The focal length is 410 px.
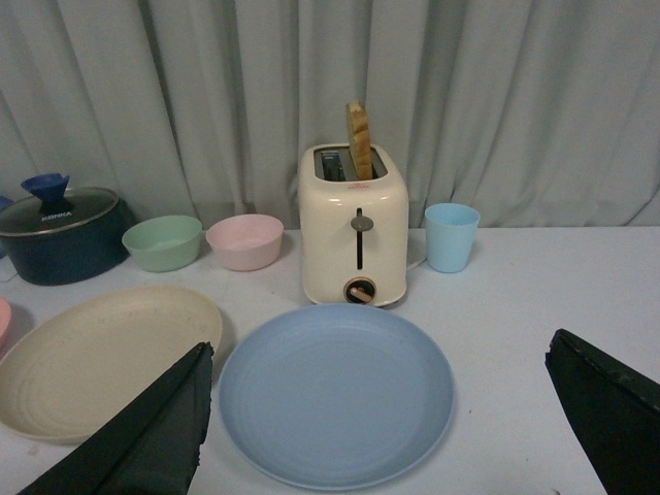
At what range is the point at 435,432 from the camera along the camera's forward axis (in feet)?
1.161

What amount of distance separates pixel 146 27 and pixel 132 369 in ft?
1.504

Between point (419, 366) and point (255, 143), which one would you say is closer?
point (419, 366)

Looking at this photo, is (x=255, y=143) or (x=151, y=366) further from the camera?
(x=255, y=143)

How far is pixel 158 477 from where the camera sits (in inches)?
2.91

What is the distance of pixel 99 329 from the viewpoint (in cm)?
50.0

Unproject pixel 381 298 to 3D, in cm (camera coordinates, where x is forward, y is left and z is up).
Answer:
(50.8, -6.2, -5.7)

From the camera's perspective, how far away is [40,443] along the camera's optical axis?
37.3cm

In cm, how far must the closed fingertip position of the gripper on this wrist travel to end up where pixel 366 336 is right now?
38.2

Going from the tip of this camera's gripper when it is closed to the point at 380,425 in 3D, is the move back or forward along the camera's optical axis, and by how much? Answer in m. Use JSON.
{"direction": "forward", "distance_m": 0.275}

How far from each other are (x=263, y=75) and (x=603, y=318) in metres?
0.547

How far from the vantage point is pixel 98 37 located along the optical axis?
0.546 meters

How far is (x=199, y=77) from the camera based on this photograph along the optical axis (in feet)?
1.921

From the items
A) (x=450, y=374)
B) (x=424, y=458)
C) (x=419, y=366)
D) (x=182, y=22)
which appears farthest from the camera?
(x=182, y=22)

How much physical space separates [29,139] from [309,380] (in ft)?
1.902

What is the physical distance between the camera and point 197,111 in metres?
0.612

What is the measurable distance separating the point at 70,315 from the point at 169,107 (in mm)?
327

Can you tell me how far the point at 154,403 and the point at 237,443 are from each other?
0.303 metres

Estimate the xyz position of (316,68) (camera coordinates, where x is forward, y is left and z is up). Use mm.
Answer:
(567, 20, 255)

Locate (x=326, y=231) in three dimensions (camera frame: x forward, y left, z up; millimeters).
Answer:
(468, 5, 24)

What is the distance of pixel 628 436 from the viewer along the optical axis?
0.076 m

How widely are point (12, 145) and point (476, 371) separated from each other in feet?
2.473

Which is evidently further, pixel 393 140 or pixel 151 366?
pixel 393 140

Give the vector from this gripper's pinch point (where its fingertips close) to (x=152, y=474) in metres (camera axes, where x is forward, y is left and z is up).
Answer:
(-0.028, 0.039, -0.017)

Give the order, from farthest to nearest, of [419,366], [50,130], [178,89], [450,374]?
[50,130] → [178,89] → [419,366] → [450,374]

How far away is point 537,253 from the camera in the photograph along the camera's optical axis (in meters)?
0.640

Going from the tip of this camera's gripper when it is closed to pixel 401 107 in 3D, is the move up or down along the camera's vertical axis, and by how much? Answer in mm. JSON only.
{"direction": "up", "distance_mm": 228}
